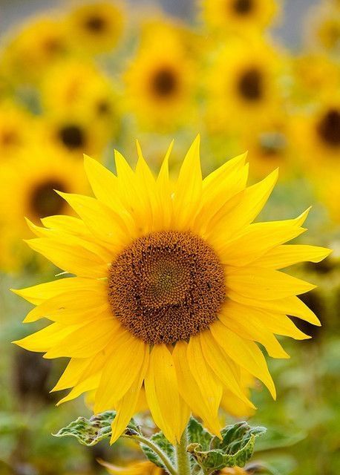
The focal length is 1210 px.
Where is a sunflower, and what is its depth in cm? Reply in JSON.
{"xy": [168, 289], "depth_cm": 81.0}
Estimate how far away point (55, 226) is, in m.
0.809
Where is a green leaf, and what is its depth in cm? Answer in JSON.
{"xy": [94, 428], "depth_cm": 79.7}
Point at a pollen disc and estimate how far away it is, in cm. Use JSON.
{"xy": [166, 287], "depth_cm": 81.1}
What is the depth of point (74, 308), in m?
0.802
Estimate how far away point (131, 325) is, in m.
0.813
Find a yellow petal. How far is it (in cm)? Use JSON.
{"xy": [165, 395], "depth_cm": 78.4}
